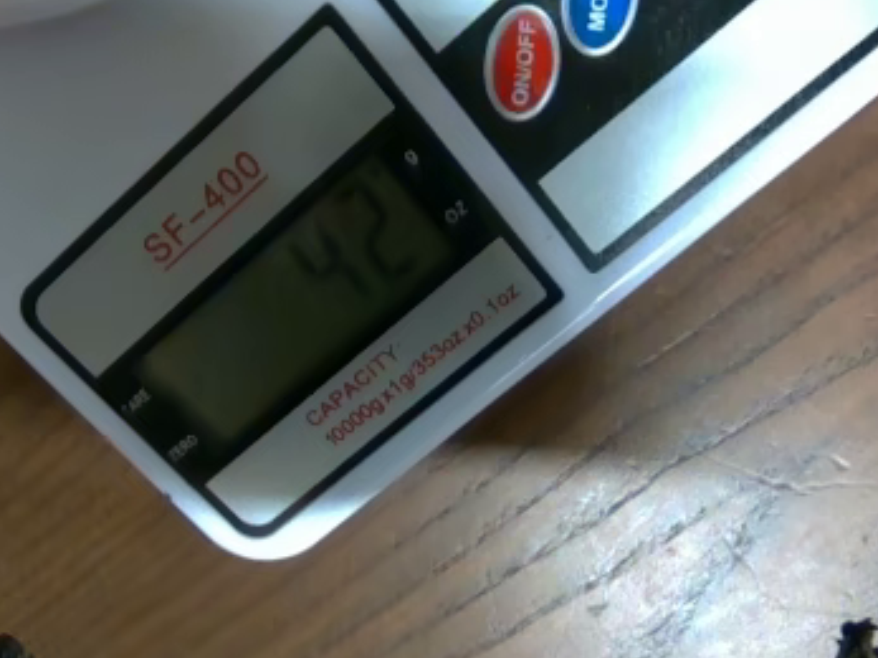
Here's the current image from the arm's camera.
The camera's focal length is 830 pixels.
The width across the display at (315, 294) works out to 0.8 inches.
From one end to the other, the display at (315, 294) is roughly 2.0 inches.
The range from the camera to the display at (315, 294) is 5.1 inches.
